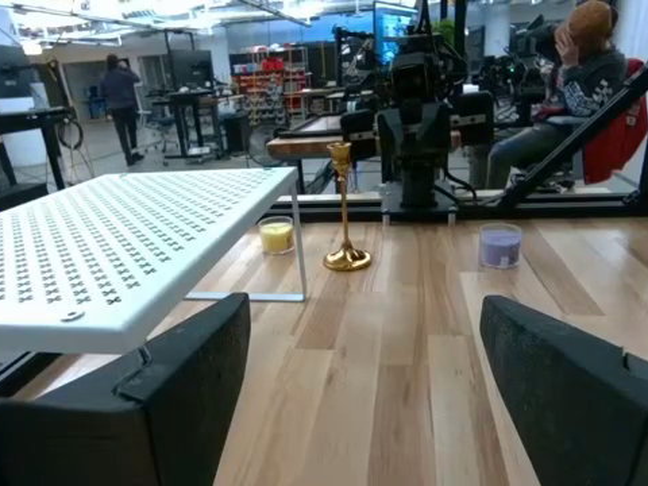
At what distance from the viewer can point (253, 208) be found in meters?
0.354

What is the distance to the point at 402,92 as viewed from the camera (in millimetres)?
560

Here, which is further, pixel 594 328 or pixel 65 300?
pixel 594 328

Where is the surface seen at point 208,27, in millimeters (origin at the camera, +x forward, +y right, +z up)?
(4310, -1132, 2115)

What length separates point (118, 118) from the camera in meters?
4.363

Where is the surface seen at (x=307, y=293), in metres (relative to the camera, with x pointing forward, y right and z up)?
(0.548, -0.021, -0.064)

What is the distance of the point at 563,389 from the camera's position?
75mm

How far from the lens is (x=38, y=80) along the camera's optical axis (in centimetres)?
350.6

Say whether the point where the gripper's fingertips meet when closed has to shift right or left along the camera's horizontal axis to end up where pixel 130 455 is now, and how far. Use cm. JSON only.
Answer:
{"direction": "left", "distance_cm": 3.6}

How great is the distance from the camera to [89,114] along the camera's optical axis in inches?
172.79

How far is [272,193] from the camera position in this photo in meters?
0.404

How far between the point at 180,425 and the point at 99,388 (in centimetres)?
1.4

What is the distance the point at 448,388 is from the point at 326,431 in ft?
0.359

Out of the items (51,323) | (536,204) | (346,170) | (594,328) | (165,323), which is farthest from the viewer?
(536,204)

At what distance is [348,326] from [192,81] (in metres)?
4.496

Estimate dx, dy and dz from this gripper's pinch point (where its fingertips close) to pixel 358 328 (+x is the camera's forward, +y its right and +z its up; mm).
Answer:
(344, 24, -69)

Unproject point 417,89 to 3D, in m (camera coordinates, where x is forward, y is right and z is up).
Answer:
(0.554, 0.119, 0.194)

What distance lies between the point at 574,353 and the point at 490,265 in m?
0.565

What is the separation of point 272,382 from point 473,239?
0.433 metres

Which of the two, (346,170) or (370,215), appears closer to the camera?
(346,170)

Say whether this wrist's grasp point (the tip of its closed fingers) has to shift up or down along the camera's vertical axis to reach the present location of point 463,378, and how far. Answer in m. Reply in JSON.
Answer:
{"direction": "down", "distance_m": 0.096}

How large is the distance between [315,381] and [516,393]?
1.016ft

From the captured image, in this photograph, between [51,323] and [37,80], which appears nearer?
[51,323]

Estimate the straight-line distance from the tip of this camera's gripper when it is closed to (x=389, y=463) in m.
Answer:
0.232

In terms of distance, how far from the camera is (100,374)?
0.216 feet

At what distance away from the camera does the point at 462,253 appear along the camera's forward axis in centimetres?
63.6

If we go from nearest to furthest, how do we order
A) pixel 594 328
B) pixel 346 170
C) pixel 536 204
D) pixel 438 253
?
1. pixel 594 328
2. pixel 346 170
3. pixel 438 253
4. pixel 536 204
